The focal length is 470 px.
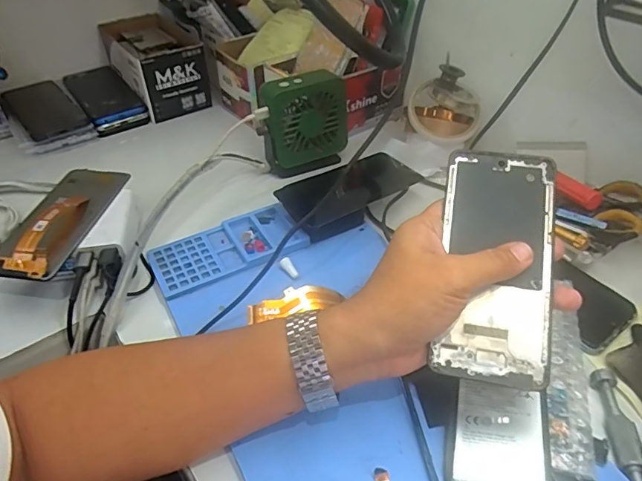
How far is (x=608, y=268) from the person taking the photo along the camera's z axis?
46.9cm

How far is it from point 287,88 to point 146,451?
38.9 cm

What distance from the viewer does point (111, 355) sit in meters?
0.320

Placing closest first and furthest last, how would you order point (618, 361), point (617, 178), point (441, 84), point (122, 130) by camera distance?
point (618, 361)
point (617, 178)
point (441, 84)
point (122, 130)

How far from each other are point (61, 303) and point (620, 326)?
0.497 m

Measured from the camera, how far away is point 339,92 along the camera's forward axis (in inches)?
21.69

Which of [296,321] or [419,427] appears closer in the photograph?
[296,321]

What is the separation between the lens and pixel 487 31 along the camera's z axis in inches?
21.52

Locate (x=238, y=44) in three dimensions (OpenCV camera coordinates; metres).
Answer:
(-0.118, -0.281, 0.674)

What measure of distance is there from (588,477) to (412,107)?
418 millimetres

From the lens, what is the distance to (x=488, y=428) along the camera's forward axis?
1.072 ft

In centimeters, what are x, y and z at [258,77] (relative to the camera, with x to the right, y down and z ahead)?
(-8.2, -21.5, 62.1)

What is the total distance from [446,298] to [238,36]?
0.559m

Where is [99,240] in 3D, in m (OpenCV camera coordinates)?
(-0.204, 0.000, 0.435)

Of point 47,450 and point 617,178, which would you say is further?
point 617,178

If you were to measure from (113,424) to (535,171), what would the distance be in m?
0.329

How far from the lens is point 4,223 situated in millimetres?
511

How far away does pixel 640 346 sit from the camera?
0.399 m

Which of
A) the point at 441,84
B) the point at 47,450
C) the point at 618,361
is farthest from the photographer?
the point at 441,84

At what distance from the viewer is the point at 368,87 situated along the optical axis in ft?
2.077

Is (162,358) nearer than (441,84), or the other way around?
(162,358)

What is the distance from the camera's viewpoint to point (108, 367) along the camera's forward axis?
0.308 metres

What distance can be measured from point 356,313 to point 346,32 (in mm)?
380
